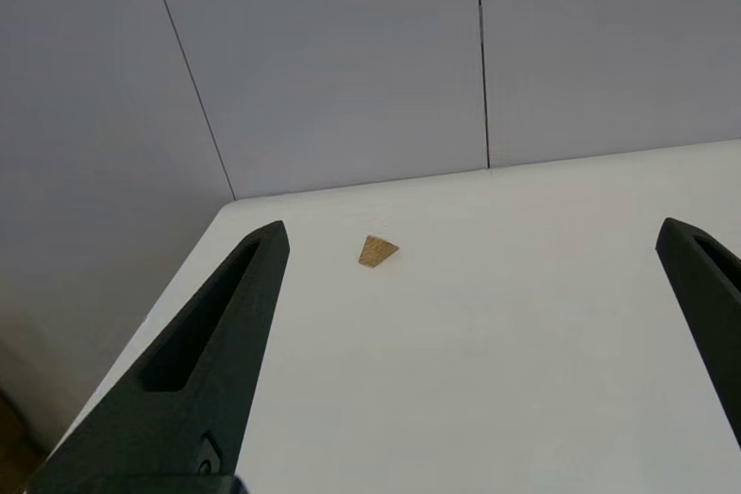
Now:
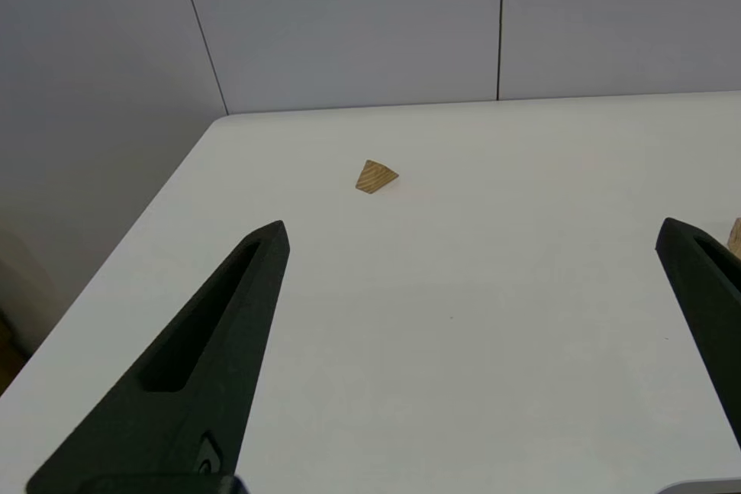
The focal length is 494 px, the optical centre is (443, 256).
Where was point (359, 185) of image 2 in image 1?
[361, 260]
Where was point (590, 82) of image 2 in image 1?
[574, 144]
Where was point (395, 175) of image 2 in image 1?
[395, 247]
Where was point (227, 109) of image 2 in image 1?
[234, 194]
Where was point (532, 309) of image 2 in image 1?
[534, 371]
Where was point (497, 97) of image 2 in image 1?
[488, 165]
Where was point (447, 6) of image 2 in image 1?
[434, 88]
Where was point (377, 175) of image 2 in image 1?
[378, 250]
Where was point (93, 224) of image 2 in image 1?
[107, 312]
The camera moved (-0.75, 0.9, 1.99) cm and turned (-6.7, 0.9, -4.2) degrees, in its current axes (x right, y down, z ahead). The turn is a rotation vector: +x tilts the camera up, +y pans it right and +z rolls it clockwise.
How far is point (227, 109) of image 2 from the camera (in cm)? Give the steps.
Same point in image 1: (234, 194)
Lens distortion: small
Without the rotation = (234, 194) rotated by (6.7, -0.9, 4.2) degrees = (227, 117)
Parallax in y = 117 − 109 = 8 px, too small to triangulate
Estimated depth ≈ 71.7 cm
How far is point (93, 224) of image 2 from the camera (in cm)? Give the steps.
Same point in image 1: (107, 312)
Lens distortion: small
Without the rotation = (107, 312) rotated by (6.7, -0.9, 4.2) degrees = (96, 229)
Parallax in y = 229 − 224 = 5 px, too small to triangulate
Estimated depth ≈ 84.8 cm
